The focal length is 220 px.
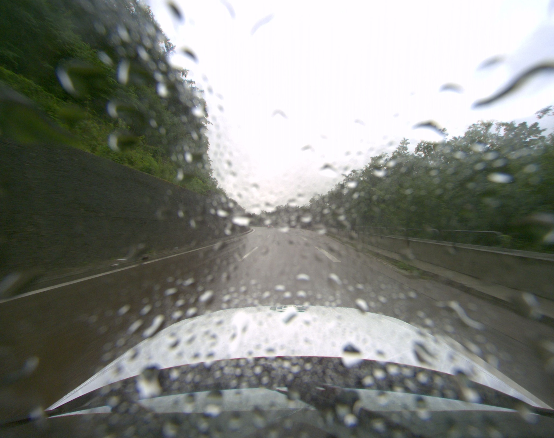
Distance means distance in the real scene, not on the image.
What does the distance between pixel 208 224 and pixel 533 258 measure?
22.9m

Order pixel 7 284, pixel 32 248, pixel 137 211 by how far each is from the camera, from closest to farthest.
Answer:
pixel 7 284, pixel 32 248, pixel 137 211

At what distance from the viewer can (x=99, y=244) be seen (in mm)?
9355

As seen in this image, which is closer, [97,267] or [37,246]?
[37,246]

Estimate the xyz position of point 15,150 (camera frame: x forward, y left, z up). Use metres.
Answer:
(7.43, 8.36, 2.17)

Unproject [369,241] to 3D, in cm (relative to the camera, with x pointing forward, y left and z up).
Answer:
(1335, -570, -136)

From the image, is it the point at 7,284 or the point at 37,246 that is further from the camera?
the point at 37,246

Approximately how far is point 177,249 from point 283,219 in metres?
60.4

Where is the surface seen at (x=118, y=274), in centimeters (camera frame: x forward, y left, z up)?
(694, 485, -169)

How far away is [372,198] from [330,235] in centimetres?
665

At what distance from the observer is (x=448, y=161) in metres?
20.6

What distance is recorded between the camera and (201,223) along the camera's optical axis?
21714 millimetres

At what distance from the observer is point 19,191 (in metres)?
7.19

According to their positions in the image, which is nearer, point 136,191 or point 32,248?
point 32,248

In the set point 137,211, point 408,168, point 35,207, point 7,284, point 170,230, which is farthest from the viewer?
point 408,168

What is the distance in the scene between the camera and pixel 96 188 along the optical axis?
33.4 ft

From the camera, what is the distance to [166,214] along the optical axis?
15.3 metres

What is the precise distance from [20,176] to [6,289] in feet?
12.6

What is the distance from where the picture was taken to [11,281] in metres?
5.91

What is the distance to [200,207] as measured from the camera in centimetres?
2283

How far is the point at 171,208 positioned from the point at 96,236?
7.25 metres

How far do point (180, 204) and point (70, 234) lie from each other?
32.6ft

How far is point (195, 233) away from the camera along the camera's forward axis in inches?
754
